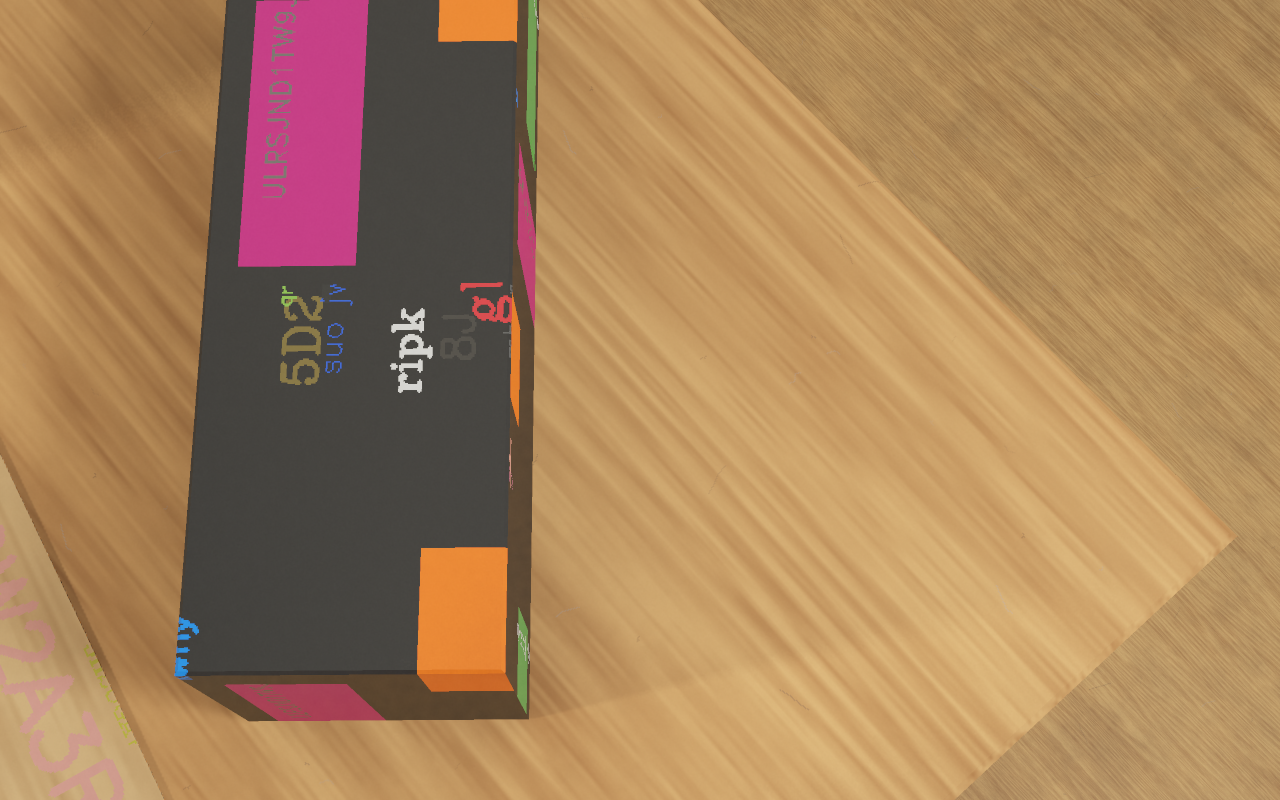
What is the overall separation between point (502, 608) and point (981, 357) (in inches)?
6.32

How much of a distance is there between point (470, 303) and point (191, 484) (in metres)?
0.073

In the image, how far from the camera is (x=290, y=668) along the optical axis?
37.0cm

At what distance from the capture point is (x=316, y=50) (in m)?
0.416

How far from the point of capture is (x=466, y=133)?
0.409 m

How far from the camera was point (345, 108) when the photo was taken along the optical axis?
41.1 centimetres

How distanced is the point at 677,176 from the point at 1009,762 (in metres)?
0.931

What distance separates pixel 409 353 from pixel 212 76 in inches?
5.80

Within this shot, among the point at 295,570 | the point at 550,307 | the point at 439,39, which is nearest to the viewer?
the point at 295,570

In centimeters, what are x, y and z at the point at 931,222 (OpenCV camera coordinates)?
(23.9, -14.6, 144.7)

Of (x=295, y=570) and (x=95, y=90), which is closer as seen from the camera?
(x=295, y=570)

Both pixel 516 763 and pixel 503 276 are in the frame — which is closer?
pixel 503 276

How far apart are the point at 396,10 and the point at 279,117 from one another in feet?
0.126

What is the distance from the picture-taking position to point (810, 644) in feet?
1.453

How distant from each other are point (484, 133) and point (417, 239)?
30 mm

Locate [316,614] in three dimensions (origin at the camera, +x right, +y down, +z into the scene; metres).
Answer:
(-0.069, 0.046, 0.374)

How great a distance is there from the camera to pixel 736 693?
0.439 m

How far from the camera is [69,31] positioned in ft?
1.638

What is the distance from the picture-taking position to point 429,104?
411 millimetres

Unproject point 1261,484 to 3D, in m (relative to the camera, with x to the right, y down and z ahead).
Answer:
(0.485, 0.066, 1.375)

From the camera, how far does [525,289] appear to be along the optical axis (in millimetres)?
437

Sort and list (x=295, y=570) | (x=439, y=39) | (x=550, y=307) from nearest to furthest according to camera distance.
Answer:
(x=295, y=570) → (x=439, y=39) → (x=550, y=307)

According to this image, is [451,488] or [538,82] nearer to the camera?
[451,488]
